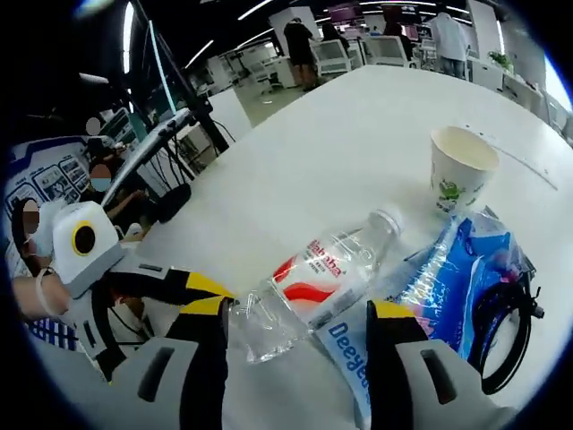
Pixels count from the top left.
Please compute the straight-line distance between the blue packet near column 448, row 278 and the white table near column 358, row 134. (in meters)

The distance separating the blue packet near column 448, row 278 and the white table near column 358, row 134 is roughly 0.266 m.

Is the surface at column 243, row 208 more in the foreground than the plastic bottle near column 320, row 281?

no

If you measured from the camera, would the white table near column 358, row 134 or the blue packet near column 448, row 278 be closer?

Looking at the white table near column 358, row 134 and the blue packet near column 448, row 278, the camera sits closer to the blue packet.

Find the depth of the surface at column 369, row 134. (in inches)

The distance from the camera to the surface at column 369, row 134 is 11.1 in.

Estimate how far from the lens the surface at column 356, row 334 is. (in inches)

The surface at column 356, row 334 has a depth from the camera of 4.6 in.

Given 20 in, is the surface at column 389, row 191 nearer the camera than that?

yes

